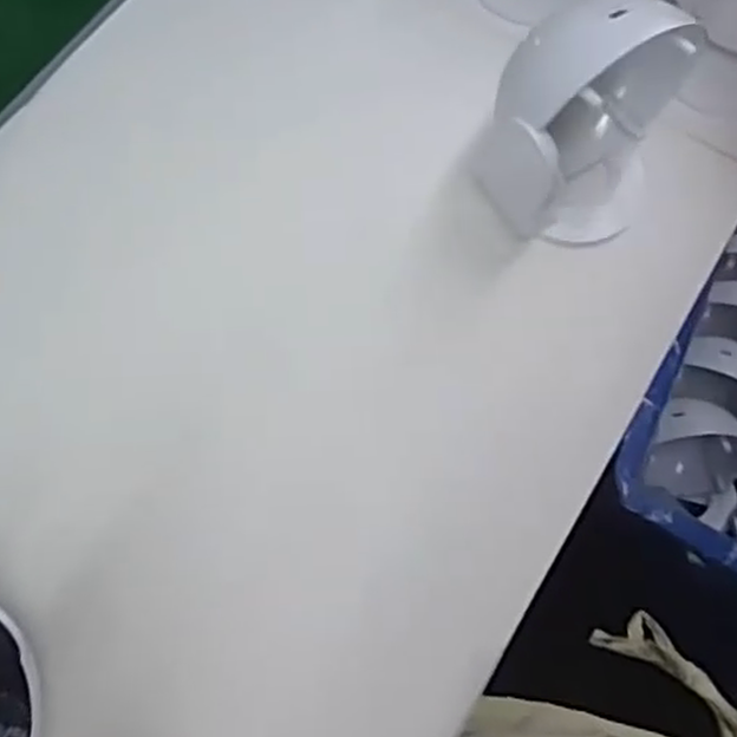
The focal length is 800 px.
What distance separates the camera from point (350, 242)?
0.48m

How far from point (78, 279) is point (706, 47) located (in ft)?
1.28

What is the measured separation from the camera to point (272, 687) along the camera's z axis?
43.4cm

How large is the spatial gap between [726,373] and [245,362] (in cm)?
41.1

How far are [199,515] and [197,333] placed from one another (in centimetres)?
9.7

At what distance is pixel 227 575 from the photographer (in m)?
0.44

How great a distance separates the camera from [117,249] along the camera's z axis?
44.0cm

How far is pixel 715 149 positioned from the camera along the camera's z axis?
45.8cm

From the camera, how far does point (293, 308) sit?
1.559 ft

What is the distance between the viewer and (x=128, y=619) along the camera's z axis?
0.42m

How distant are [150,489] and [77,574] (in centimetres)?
5.1

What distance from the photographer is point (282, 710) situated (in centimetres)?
43.2

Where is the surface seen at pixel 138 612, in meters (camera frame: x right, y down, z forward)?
(-0.115, 0.114, 0.422)

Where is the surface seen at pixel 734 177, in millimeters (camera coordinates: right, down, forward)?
(205, -112, 456)

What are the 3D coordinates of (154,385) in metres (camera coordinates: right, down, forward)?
(-0.119, 0.005, 0.442)

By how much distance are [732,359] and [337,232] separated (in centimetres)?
36.8

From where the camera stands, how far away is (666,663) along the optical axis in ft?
1.68
